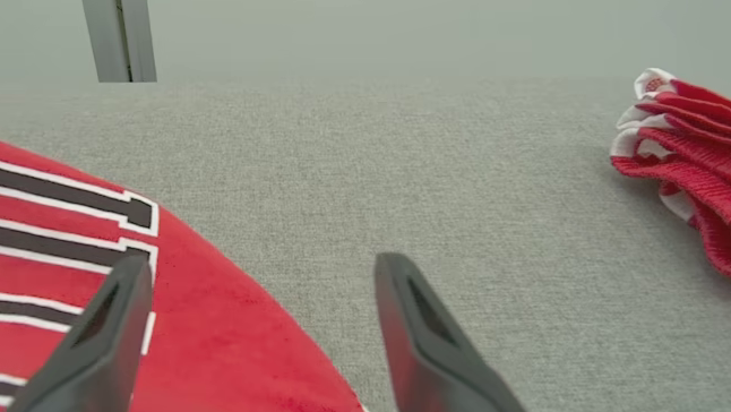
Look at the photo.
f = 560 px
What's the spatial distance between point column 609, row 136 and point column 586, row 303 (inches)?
approx. 6.3in
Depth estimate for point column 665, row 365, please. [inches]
approx. 8.7in
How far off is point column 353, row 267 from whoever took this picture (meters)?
approx. 0.236m
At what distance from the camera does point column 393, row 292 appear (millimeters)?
approx. 97mm
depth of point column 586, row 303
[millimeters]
approx. 240mm
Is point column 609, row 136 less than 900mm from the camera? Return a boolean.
true
